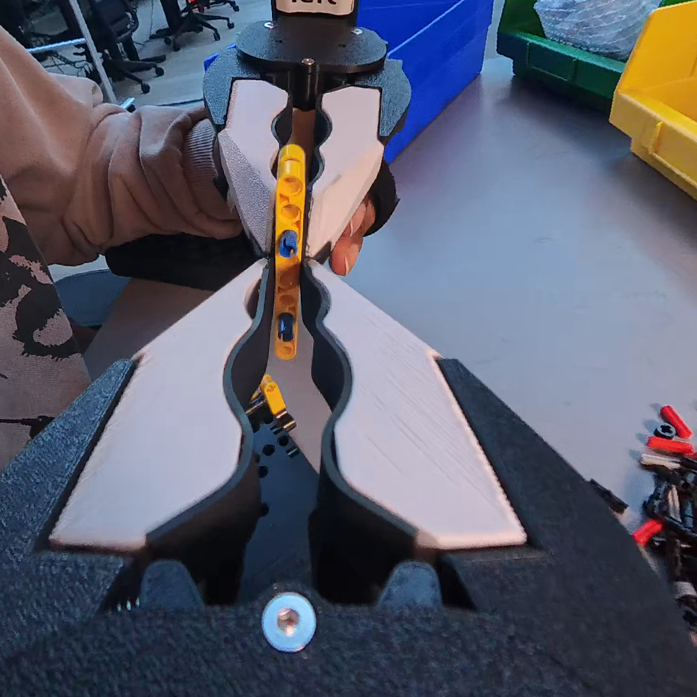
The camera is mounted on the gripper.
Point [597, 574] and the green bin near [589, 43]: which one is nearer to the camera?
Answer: Point [597, 574].
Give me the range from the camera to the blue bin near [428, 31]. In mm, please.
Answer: Approximately 418 millimeters.
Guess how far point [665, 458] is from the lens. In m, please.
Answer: Approximately 0.231 meters.
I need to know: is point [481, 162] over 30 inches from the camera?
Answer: No.
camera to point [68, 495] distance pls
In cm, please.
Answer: Approximately 6.6 centimeters.
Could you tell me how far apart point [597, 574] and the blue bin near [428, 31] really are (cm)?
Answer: Approximately 47.2 centimeters.
